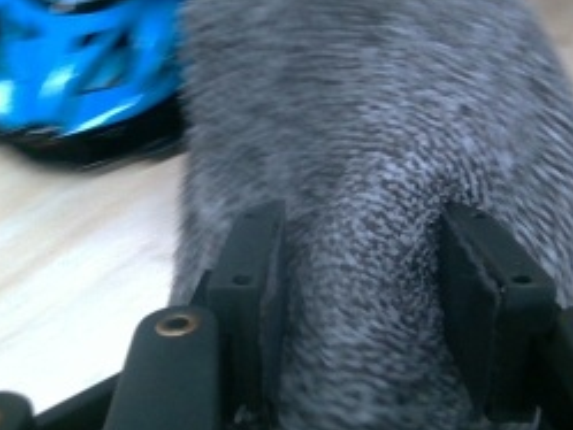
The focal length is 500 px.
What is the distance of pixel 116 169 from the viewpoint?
0.139m

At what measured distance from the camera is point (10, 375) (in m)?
0.117

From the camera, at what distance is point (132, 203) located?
13.5 centimetres

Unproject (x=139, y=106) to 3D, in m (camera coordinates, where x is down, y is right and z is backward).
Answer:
(-0.027, -0.036, -0.125)

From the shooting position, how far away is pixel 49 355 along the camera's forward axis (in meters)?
0.119

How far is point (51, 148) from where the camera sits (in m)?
0.125

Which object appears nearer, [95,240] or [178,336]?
[178,336]

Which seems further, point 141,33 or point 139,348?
point 141,33

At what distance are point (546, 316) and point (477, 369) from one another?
14 millimetres

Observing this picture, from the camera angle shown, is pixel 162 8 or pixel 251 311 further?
pixel 162 8

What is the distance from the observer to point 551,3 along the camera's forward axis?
176 millimetres

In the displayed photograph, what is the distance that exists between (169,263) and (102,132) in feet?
0.119

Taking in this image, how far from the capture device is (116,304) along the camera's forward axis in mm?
125

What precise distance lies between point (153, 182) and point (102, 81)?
0.095 feet

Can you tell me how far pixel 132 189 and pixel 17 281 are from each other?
0.116 feet

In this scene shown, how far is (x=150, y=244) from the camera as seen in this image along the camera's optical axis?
0.431 feet

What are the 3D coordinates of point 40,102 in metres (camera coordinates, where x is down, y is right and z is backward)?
(-0.027, -0.059, -0.122)

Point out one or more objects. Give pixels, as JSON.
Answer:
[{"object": "grey cloth", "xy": [378, 166]}]
